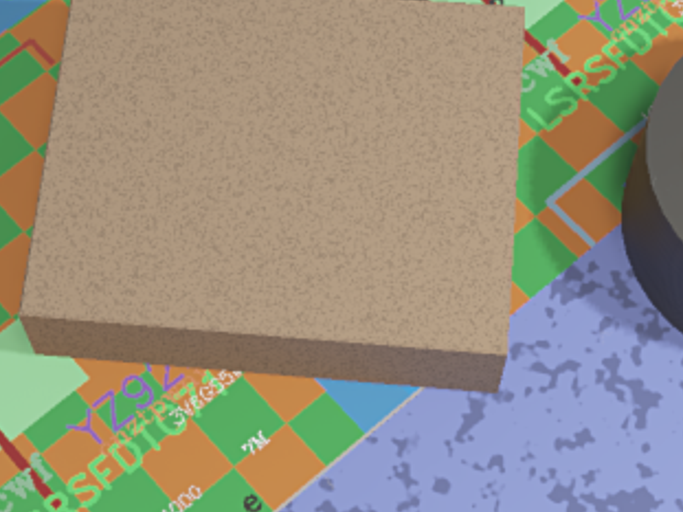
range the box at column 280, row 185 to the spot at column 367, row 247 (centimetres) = 3
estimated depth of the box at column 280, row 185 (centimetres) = 53
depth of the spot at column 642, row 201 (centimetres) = 53
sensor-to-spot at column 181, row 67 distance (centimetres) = 54
